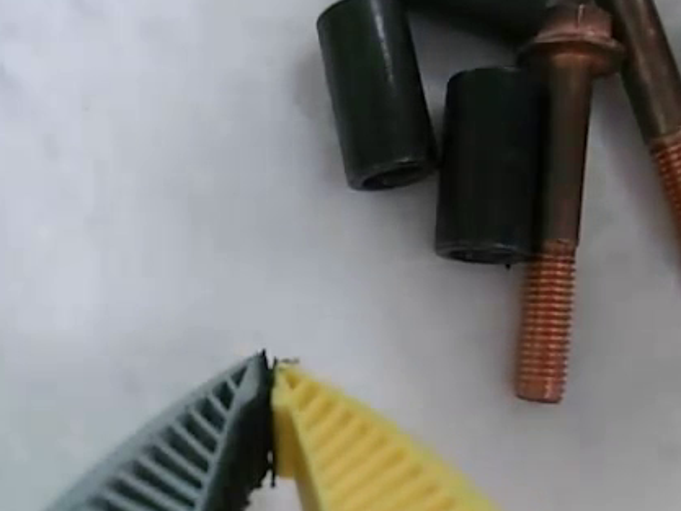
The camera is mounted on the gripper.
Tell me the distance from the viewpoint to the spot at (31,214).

165 mm.

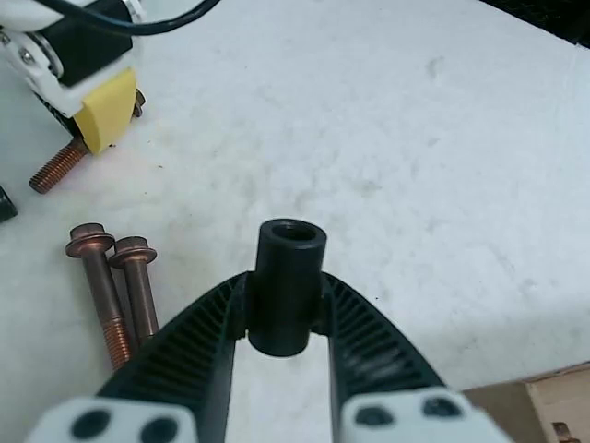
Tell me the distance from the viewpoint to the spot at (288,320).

124 mm.

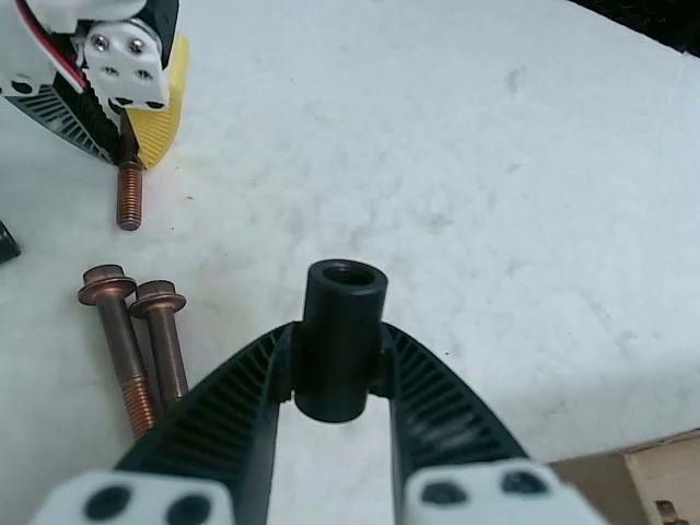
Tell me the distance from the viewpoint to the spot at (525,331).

230 mm.

